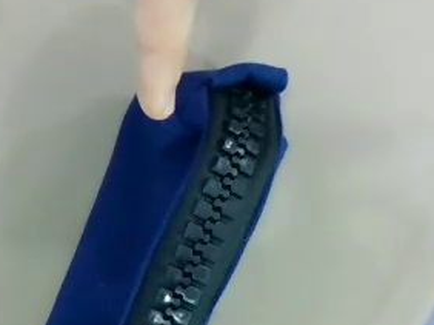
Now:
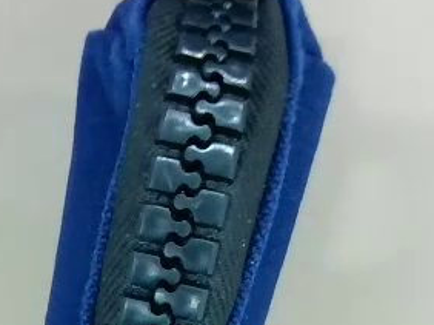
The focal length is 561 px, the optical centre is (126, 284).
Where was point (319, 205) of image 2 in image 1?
hidden
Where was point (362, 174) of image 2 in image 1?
hidden
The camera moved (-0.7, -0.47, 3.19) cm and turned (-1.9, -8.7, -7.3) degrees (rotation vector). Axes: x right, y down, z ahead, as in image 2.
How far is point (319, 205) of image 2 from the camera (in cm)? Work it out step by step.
Match in image 1: hidden, so can't triangulate
Depth ≈ 22.5 cm
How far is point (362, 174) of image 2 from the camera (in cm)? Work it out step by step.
Match in image 1: hidden, so can't triangulate
Depth ≈ 21.8 cm
